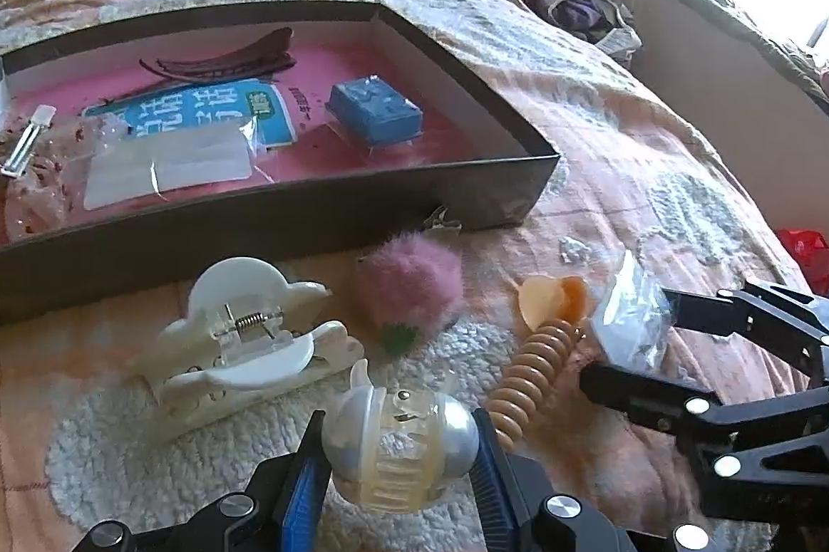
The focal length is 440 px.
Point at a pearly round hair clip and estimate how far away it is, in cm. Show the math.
Pixel: (401, 446)
Edge pixels: (324, 422), (466, 474)
Apparent size = sqrt((466 - 324)^2 + (474 - 422)^2) = 151 px
Real size: about 3.5 cm
Depth = focal length * real size / apparent size = 440 * 3.5 / 151 = 10.2 cm
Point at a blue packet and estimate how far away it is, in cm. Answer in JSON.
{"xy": [204, 114], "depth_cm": 20.1}
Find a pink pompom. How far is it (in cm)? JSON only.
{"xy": [413, 285], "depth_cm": 14.2}
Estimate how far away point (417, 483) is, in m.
0.095
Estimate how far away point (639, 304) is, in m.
0.169
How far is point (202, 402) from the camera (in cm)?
12.2
